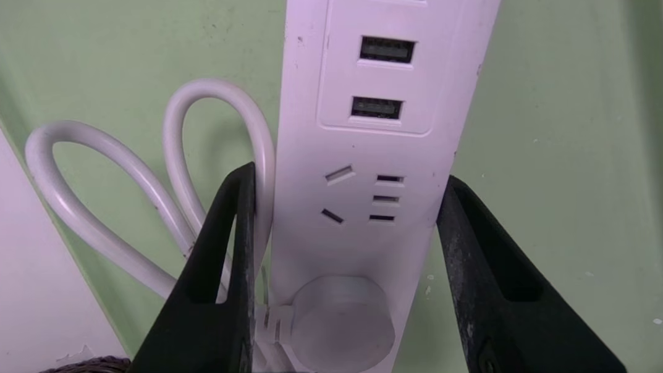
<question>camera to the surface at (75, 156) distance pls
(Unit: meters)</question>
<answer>0.189 meters</answer>
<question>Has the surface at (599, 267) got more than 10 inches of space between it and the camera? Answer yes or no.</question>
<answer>No</answer>
